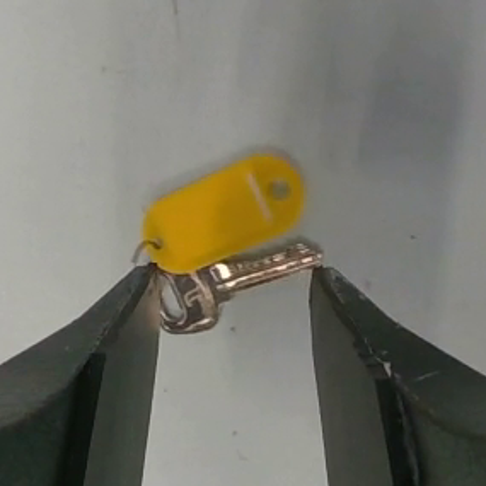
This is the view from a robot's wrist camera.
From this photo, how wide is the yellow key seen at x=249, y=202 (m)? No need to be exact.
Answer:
0.02 m
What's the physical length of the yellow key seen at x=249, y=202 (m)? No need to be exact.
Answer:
0.05 m
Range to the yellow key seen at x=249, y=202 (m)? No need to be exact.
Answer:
0.18 m
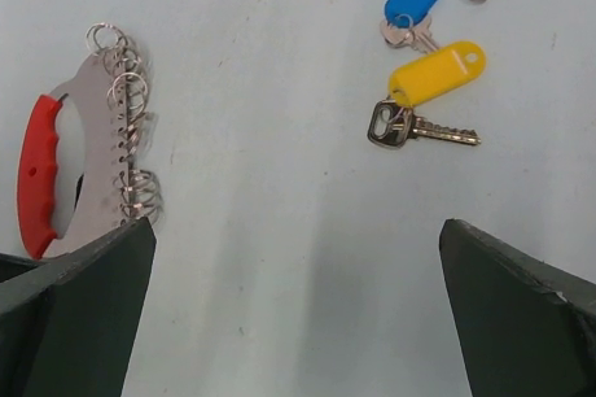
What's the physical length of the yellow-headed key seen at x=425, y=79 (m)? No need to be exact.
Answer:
0.05 m
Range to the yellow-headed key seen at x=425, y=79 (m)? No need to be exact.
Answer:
0.25 m
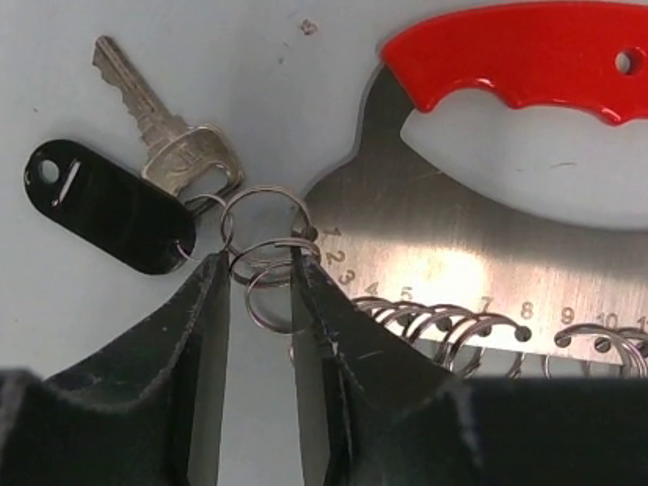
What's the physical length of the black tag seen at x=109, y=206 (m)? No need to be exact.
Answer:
0.05 m
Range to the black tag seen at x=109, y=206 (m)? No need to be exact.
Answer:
0.16 m
